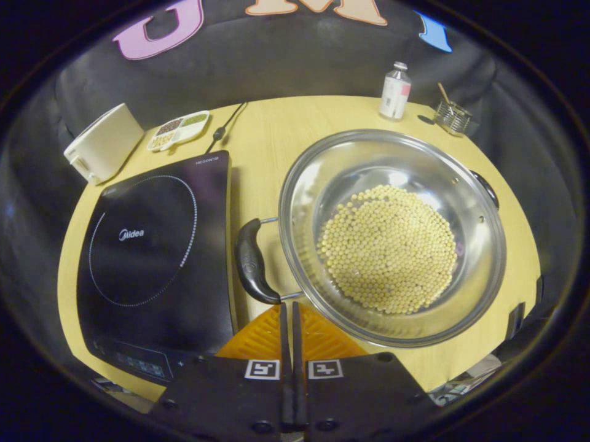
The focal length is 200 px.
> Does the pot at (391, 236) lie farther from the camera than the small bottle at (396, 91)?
No
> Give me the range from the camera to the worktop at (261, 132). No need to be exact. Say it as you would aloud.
Thirty-six centimetres
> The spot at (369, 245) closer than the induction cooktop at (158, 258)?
No
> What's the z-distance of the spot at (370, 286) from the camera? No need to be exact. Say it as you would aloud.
Twenty centimetres
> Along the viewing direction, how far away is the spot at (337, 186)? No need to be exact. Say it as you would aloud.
Twenty-four centimetres
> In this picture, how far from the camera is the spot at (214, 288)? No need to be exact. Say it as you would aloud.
Sixteen centimetres
